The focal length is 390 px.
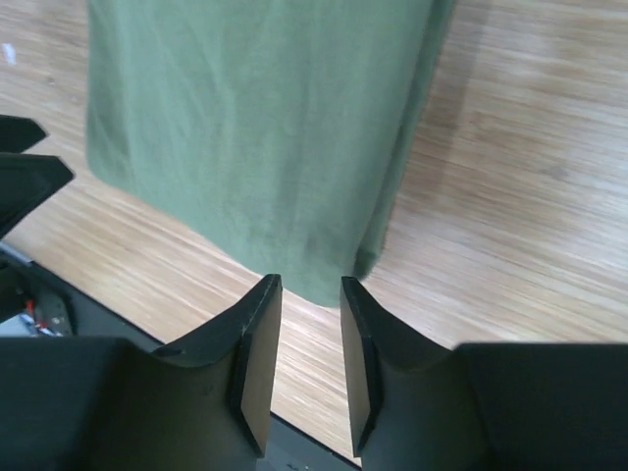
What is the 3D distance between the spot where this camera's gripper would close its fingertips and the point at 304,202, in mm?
58

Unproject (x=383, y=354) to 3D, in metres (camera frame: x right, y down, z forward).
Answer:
(0.013, 0.022, 0.071)

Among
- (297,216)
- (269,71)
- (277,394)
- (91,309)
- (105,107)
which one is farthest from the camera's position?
(91,309)

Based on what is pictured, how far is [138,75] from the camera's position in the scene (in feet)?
0.74

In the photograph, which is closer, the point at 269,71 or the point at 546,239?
the point at 546,239

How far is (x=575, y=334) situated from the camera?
0.16 m

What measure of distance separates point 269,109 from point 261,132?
13mm

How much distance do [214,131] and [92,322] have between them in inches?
12.17

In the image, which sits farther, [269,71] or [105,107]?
[105,107]

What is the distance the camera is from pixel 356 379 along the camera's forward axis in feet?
0.28

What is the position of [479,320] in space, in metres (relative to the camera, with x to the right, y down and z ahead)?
(0.079, 0.041, 0.183)

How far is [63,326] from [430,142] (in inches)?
17.89

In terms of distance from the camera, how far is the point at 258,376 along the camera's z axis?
0.09 metres

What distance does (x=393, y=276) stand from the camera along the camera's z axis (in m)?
0.20

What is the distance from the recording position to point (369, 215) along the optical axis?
180mm

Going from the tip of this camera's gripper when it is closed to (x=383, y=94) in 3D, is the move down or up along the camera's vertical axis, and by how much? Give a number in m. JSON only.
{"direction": "up", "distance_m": 0.075}

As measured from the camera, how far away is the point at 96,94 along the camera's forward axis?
0.25m

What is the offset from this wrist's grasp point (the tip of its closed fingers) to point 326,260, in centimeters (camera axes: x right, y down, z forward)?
(0.8, -0.5, 5.3)

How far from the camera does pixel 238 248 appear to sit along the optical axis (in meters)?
0.24

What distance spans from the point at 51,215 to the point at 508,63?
1.288ft

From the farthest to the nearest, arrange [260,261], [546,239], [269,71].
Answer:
[260,261], [269,71], [546,239]

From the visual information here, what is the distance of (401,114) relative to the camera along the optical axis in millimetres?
156

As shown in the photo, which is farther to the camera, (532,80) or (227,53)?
(227,53)

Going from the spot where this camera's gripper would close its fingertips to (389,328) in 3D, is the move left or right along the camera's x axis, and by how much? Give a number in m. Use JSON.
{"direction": "right", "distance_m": 0.020}

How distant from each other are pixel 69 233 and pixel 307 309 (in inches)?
10.22

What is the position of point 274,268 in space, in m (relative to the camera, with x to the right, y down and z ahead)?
(-0.024, 0.019, 0.224)
